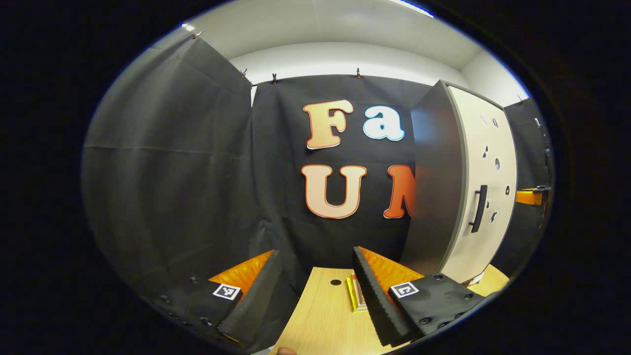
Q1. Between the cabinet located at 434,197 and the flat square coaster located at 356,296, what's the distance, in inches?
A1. ~22.0 in

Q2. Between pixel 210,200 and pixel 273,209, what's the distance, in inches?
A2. ~15.8 in

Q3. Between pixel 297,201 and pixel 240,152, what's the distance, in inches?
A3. ~17.4 in

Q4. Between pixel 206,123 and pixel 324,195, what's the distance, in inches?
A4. ~27.3 in

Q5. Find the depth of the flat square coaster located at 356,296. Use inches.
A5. ~19.1 in

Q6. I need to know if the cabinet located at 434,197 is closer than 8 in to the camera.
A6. no

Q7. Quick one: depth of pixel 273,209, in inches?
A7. ~34.1 in

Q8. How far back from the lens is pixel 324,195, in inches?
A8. ~32.5 in

